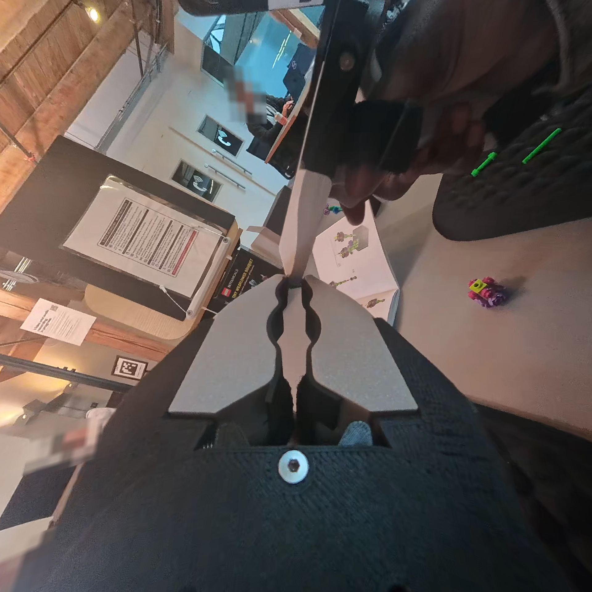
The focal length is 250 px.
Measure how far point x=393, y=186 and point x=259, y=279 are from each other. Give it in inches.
About 16.2 inches.
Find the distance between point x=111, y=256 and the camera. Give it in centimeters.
About 55.5 centimeters.
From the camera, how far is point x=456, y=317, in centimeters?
About 19.4 centimeters.
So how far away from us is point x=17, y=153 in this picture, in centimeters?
About 308.1 centimeters.
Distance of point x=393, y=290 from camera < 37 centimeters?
Yep.
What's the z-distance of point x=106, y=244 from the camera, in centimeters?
About 55.5 centimeters.
